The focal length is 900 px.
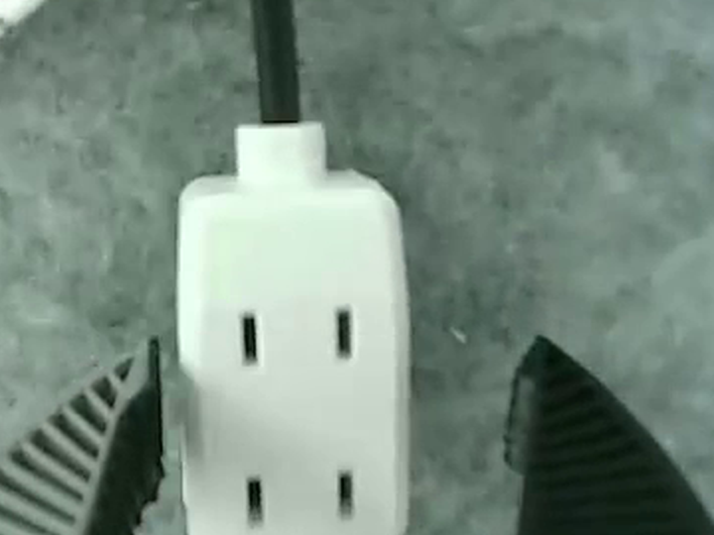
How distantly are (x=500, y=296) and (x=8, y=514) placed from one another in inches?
3.56

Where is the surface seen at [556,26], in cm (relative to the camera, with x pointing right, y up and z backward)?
(3.1, 3.7, -14.3)

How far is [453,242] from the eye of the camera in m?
0.15

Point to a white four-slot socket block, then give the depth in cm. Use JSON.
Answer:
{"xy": [288, 347], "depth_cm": 12.1}

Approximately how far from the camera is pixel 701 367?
0.16m

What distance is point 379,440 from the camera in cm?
12.7

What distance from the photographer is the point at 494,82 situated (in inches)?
5.68

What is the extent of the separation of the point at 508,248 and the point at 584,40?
1.38 inches

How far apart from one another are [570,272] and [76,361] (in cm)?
8.3

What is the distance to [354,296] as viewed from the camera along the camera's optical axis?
12.1cm

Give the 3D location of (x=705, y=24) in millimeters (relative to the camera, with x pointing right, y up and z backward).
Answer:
(53, 38, -146)

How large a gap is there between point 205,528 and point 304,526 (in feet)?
0.04

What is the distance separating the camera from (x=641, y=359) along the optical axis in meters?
0.16

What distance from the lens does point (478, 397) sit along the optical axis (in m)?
0.16

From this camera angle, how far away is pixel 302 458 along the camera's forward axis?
126 millimetres
